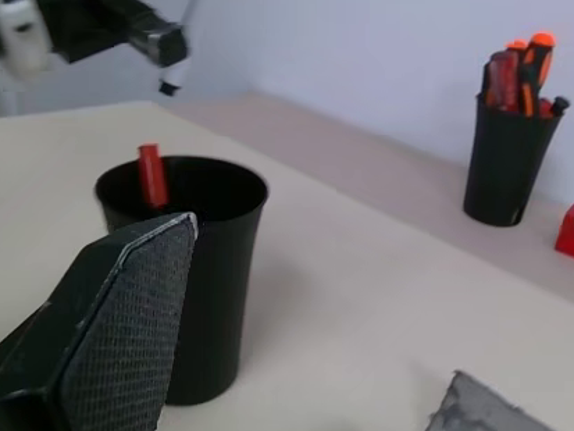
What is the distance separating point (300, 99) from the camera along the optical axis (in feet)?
2.64

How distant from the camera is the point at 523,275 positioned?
44.6cm

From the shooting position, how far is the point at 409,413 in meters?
0.30

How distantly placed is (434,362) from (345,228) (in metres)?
0.18

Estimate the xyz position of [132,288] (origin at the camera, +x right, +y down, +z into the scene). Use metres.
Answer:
(-0.020, 0.010, 0.076)

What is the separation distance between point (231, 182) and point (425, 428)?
0.542 ft

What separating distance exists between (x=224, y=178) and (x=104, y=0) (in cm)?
13.3

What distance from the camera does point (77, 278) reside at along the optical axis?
7.2 cm

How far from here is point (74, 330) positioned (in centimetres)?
6.4

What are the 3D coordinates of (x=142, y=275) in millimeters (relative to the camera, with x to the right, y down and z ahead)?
(-20, 8, 79)

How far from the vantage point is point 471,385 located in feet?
0.92

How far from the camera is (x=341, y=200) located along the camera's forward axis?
1.827ft

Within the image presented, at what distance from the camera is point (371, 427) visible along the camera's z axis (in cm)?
28.8

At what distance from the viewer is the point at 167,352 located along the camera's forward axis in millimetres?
88

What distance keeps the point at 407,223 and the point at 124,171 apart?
0.31 meters

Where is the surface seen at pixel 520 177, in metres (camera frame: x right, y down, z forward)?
(0.223, -0.037, 0.509)
